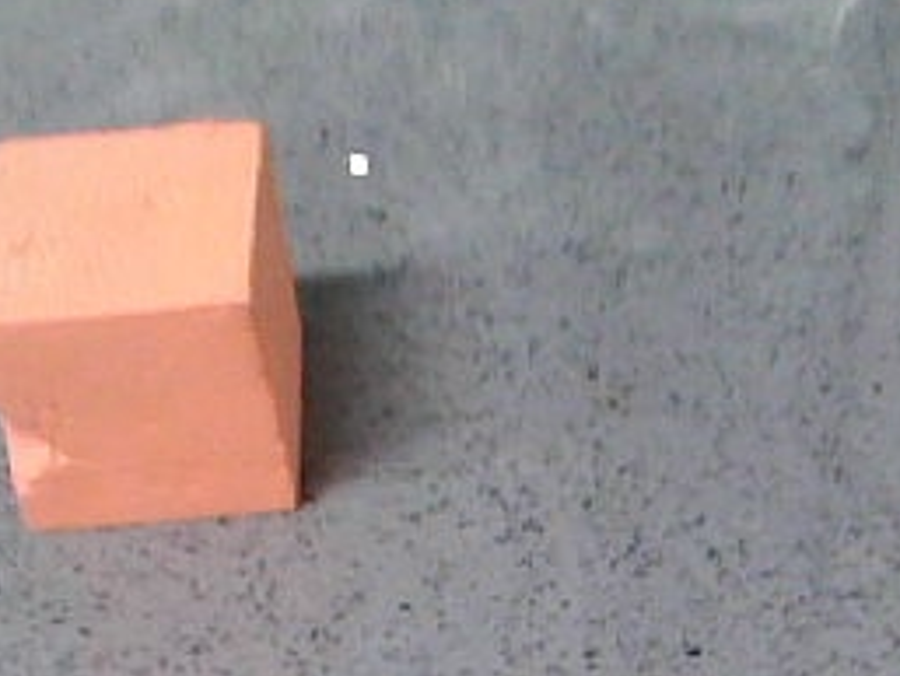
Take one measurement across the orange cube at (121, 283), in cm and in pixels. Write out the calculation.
Actual size ≈ 8.2 cm
Edges: (109, 134), (142, 521)
Apparent size = √((142 − 109)² + (521 − 134)²) = 388 px
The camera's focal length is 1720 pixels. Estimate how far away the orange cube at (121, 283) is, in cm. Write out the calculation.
Distance from the camera = focal length × actual size ÷ apparent size = 1720 × 8.2 ÷ 388 = 36.4 cm
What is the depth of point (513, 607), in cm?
35.3
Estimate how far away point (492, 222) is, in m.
0.434
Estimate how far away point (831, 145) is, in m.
0.441
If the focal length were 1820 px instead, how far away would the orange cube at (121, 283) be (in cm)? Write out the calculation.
Distance from the camera = focal length × actual size ÷ apparent size = 1820 × 8.2 ÷ 388 = 38.5 cm
